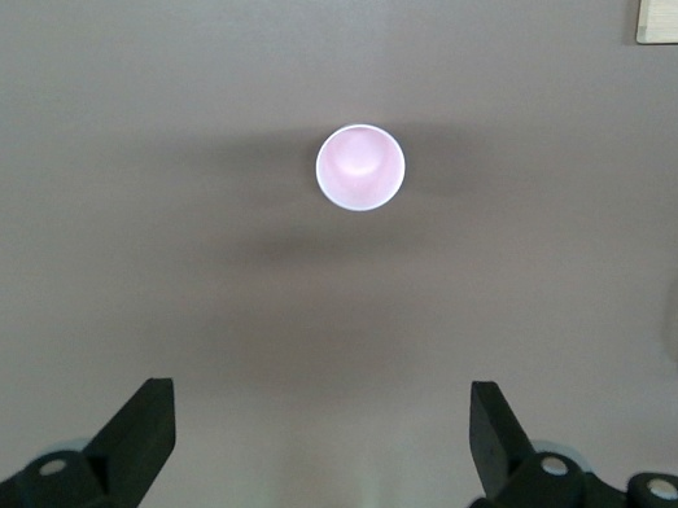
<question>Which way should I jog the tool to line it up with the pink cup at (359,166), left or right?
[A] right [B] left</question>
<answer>[A] right</answer>
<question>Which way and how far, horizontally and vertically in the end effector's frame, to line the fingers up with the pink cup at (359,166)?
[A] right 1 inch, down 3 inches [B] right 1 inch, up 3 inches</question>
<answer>[B] right 1 inch, up 3 inches</answer>
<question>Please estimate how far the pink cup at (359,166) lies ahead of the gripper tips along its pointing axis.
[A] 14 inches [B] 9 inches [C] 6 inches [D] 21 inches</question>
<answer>[A] 14 inches</answer>
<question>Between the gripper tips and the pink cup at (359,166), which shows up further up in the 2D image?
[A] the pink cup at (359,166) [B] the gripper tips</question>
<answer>[A] the pink cup at (359,166)</answer>
